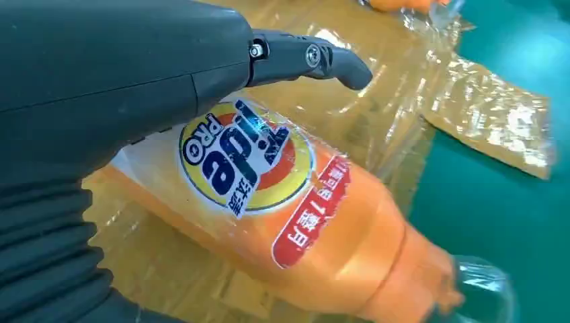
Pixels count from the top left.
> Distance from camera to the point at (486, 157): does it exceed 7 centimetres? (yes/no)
Yes.
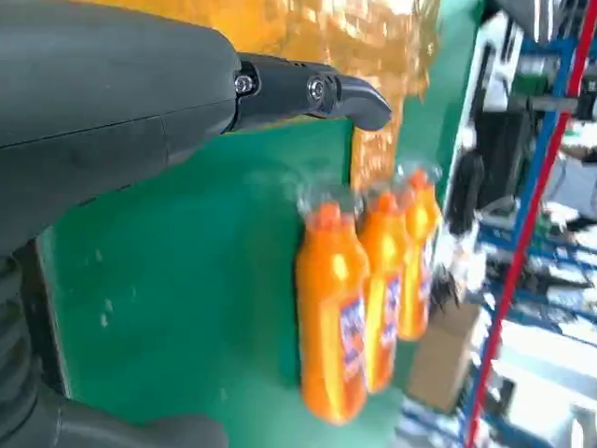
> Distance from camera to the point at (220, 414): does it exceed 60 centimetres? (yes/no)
No.
